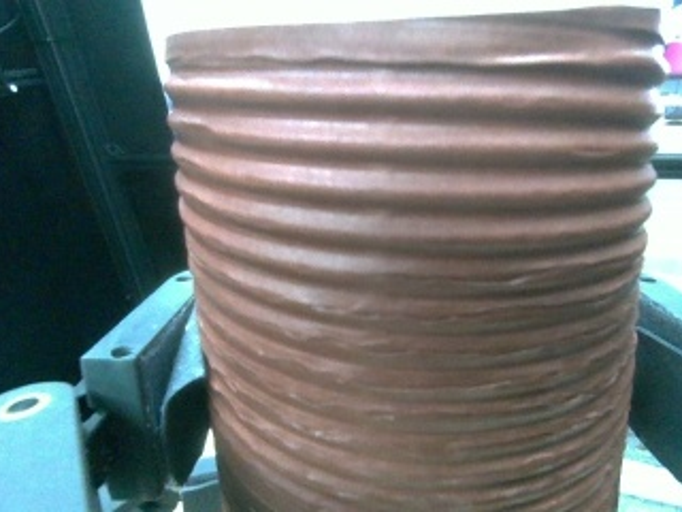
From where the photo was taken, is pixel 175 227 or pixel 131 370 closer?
pixel 131 370

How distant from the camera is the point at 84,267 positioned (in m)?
1.384

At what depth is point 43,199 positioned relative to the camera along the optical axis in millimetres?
1265

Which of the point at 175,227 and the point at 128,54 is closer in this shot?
the point at 128,54

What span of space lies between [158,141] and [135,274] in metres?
0.408

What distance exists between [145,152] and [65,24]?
13.83 inches

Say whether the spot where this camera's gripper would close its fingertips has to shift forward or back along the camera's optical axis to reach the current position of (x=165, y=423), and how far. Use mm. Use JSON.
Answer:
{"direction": "back", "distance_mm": 43}

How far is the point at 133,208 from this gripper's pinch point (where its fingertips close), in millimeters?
1450

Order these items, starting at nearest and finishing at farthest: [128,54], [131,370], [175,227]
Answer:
[131,370], [128,54], [175,227]

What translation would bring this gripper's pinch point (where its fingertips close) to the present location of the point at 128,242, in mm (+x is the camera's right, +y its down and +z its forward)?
(-641, -48, 1291)

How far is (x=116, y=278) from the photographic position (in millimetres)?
1481

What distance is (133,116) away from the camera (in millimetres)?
1287

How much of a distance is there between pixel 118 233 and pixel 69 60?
465 mm

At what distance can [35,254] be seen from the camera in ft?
4.126

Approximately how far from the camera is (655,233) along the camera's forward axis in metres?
1.274

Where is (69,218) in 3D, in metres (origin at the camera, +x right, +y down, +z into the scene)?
(-0.758, -0.105, 1.331)

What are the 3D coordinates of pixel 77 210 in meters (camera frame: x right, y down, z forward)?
(-0.745, -0.130, 1.349)

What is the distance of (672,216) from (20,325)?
1.775 m

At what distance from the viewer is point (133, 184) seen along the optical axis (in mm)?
1372

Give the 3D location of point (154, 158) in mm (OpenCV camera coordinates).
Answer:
(-506, -264, 1287)

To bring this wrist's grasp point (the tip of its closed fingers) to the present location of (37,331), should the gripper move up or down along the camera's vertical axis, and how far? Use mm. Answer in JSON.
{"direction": "down", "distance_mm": 197}

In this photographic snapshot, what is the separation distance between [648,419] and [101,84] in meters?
1.461

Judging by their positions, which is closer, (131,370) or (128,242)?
(131,370)

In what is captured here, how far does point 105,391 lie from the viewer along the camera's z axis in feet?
0.218

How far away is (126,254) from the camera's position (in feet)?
4.603

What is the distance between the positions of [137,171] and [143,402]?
1.415 metres

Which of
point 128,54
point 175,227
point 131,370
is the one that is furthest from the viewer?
point 175,227
